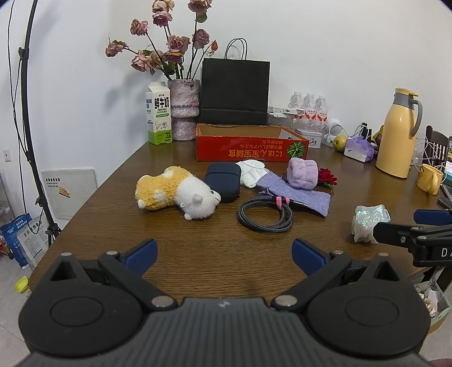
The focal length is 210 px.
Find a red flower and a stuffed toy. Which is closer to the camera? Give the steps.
Red flower: at (325, 176), depth ≈ 44.4 cm
Stuffed toy: at (176, 186), depth ≈ 33.4 cm
Compare the depths: 33.4 < 44.4
Closer to the camera: stuffed toy
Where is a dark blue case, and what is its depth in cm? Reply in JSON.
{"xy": [222, 177], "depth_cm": 40.7}
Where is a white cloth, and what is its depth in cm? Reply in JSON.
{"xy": [253, 170], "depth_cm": 46.3}
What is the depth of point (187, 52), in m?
0.747
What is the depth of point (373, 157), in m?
0.757
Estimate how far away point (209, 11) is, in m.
0.666
